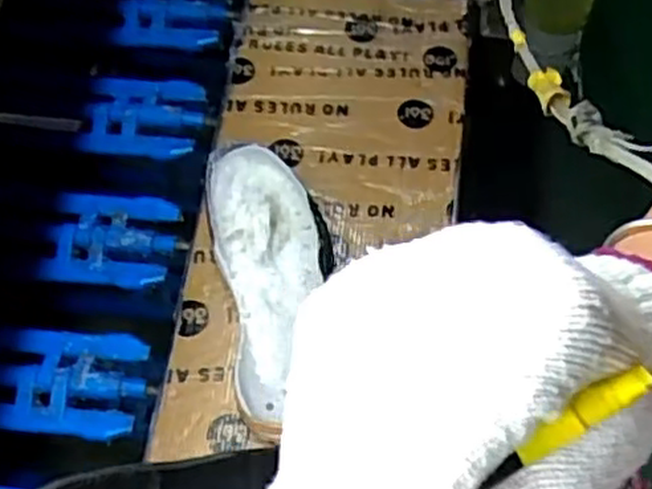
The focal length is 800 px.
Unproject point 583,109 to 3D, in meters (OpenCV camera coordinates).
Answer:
(0.142, -0.075, 0.438)

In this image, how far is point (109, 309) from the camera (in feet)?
3.141

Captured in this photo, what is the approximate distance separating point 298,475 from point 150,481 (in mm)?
60

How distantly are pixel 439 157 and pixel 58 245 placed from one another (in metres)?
0.376

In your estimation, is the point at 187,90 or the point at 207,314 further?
the point at 187,90

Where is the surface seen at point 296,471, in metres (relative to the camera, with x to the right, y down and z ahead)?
(-0.008, 0.058, 0.208)

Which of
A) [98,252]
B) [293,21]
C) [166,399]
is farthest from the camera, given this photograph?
[293,21]

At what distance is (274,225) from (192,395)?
160 mm

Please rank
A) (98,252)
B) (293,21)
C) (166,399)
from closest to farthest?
1. (166,399)
2. (98,252)
3. (293,21)

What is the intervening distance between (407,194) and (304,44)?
20.9cm

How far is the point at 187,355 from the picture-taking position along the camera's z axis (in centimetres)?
68.9

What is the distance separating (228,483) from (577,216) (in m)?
0.948

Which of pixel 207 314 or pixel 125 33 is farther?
pixel 125 33

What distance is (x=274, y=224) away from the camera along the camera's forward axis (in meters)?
0.704

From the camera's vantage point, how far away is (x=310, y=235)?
27.72 inches

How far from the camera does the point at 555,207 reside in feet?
3.653

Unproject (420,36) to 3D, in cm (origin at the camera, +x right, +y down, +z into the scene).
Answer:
(9.9, -21.7, 83.6)

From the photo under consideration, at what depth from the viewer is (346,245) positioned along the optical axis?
72.3 centimetres

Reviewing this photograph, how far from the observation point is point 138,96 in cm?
85.9

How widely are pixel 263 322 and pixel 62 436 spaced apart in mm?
211

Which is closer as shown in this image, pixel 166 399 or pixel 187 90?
pixel 166 399

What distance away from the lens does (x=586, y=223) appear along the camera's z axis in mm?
1119

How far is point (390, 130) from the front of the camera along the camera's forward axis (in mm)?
785
